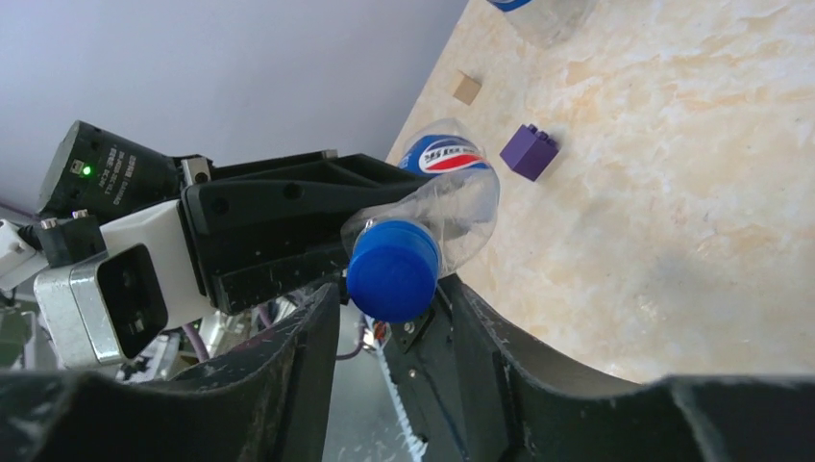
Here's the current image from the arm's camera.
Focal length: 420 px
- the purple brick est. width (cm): 4
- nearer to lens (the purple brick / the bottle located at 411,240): bottle
